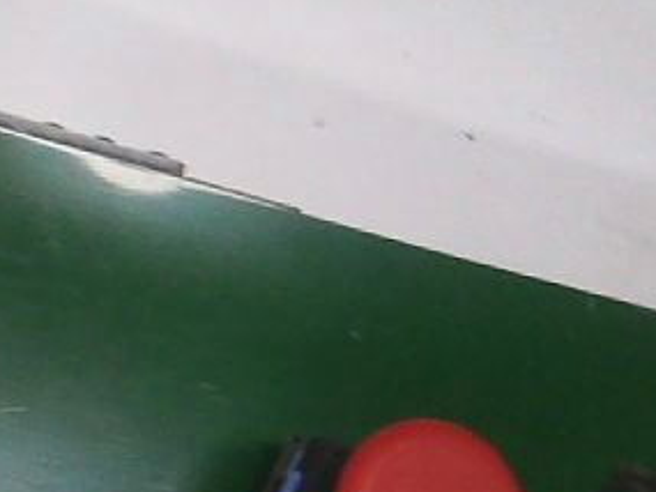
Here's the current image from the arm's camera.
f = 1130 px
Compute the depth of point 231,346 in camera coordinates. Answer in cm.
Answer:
Approximately 28.1 centimetres.
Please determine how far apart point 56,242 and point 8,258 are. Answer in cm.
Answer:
Approximately 1.3 centimetres.
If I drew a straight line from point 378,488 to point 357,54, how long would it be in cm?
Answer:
Approximately 21.7 centimetres.
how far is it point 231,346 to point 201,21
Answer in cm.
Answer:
Approximately 14.1 centimetres.
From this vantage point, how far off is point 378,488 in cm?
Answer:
Approximately 20.8 centimetres.
